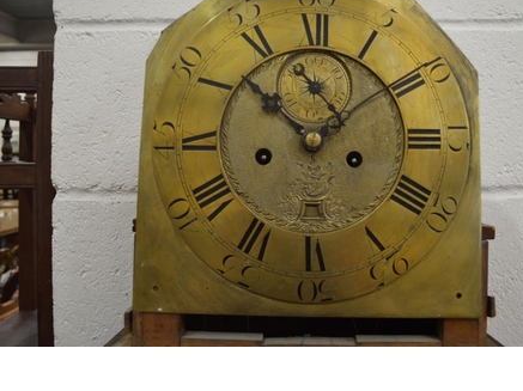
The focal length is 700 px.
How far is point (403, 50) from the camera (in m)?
0.63
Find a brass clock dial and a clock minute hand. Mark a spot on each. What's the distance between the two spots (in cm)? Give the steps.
Brass clock dial: pixel (308, 156), depth ≈ 62.1 cm
Clock minute hand: pixel (389, 86), depth ≈ 62.6 cm
Offset across the image ≈ 9.6 cm
Depth offset = 62.6 − 62.1 = 0.5 cm
Total distance = √(offset across the image² + depth offset²) = √(9.6² + 0.5²) = 9.6 cm
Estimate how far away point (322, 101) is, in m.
0.63
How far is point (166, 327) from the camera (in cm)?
61.7
